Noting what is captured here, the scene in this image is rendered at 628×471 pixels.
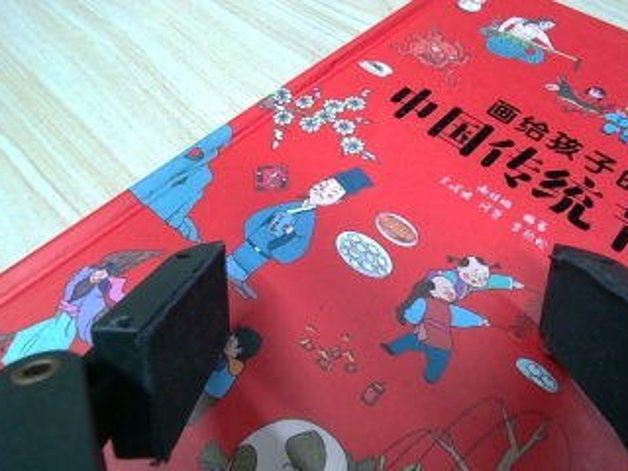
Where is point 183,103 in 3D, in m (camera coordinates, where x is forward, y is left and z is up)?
(0.163, 0.049, 0.050)

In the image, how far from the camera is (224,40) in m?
0.183

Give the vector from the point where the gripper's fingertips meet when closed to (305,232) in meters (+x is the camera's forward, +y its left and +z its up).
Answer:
(0.006, 0.019, 0.007)

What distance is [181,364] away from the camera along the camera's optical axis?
70mm

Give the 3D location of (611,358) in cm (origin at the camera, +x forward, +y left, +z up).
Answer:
(6.6, -4.8, -2.0)

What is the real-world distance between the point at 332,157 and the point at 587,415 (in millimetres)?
93

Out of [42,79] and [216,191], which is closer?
[216,191]

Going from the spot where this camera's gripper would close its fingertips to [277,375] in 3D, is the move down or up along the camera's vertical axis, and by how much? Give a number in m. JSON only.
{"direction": "down", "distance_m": 0.025}

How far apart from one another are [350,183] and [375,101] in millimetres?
37

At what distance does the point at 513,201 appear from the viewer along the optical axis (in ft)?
0.389

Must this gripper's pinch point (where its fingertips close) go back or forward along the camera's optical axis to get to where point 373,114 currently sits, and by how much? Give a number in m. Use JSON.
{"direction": "forward", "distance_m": 0.028}

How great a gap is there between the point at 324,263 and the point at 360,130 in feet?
0.163

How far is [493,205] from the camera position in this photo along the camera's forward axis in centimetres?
11.8

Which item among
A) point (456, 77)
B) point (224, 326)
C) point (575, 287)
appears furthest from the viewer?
point (456, 77)

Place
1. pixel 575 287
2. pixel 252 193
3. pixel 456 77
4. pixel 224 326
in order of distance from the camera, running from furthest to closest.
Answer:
pixel 456 77 > pixel 252 193 > pixel 224 326 > pixel 575 287

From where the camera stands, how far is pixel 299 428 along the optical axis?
9.1cm

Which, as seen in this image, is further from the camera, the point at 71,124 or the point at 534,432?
the point at 71,124

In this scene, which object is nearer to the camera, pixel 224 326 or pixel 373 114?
pixel 224 326

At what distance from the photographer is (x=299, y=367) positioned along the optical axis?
0.322 ft

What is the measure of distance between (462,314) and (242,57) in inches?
5.32

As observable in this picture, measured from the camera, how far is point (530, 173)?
123 millimetres

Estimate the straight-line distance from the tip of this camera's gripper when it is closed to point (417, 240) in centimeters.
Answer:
1.3

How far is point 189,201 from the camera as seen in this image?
0.411ft

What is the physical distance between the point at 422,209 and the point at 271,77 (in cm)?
8.7

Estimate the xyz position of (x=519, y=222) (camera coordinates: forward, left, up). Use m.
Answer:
(0.115, -0.057, 0.004)

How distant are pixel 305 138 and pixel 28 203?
91 millimetres

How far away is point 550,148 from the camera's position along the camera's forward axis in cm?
12.8
